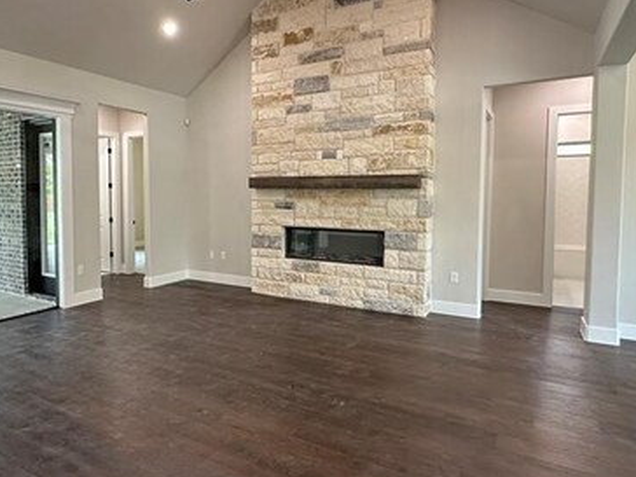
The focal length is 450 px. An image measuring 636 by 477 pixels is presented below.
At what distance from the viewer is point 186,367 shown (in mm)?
3582

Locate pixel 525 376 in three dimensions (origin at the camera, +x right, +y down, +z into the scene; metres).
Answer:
(1.51, 1.03, 3.80)

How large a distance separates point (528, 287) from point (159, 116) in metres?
5.49

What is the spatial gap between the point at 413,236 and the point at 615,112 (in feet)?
6.93

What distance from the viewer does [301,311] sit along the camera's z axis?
214 inches

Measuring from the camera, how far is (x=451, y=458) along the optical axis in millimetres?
2594

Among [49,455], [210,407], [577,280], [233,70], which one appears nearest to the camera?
[49,455]

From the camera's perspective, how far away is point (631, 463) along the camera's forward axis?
106 inches

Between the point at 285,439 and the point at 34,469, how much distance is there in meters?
1.34

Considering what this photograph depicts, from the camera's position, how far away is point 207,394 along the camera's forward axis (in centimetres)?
314

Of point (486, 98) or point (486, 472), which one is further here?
point (486, 98)

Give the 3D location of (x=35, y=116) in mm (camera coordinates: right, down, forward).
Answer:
(-3348, -1450, 4815)

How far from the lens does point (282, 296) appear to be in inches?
241

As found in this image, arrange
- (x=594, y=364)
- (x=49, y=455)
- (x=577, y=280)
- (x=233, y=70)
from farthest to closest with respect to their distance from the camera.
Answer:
1. (x=577, y=280)
2. (x=233, y=70)
3. (x=594, y=364)
4. (x=49, y=455)

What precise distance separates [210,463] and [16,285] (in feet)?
14.4

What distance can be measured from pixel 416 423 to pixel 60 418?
7.21 ft

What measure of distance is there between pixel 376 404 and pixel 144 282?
182 inches

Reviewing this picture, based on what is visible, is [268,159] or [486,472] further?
[268,159]

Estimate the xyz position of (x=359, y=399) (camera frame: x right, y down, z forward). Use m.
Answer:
(0.24, 1.08, 3.22)

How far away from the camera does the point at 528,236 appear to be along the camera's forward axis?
606cm

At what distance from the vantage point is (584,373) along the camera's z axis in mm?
3961

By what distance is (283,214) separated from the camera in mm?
6009
